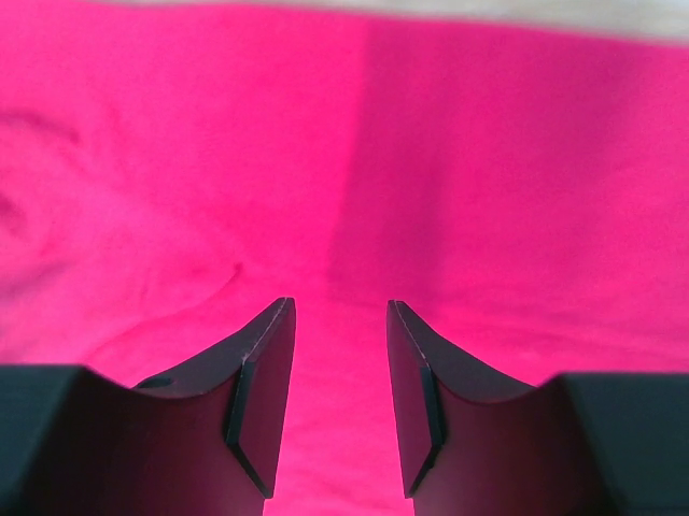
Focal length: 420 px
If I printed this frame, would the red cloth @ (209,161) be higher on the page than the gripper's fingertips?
Yes.
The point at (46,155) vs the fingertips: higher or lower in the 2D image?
In the 2D image, the point at (46,155) appears higher than the fingertips.
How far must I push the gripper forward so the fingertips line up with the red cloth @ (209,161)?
I'd say 7.8 cm.
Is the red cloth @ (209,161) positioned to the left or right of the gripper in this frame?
Should be left.
